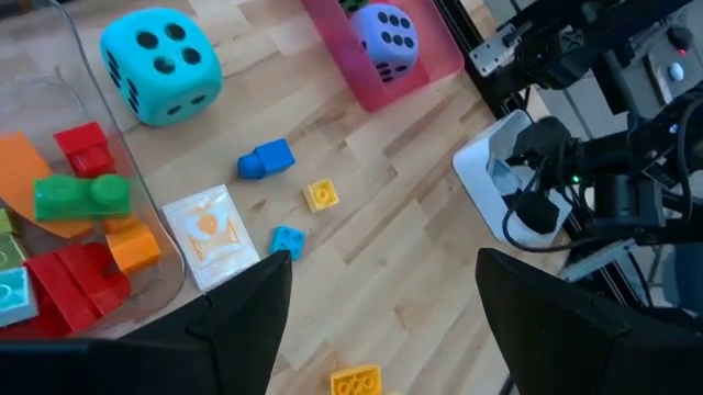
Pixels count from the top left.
Is the arm lined up on the small yellow block at (x=321, y=193), give or take 2 inches?
Answer:
No.
How far does the arm still need to advance before the fingertips are even with the orange-printed card at (x=203, y=218)? (Unit: inches) Number only.
Answer:
9.3
Please estimate the fingertips' distance from the small teal block at (x=289, y=237). (Unit: inches) Number only.
Answer:
12.1
Under 20 inches from my fingertips to the orange block at (x=23, y=164)?
Answer:
Yes.
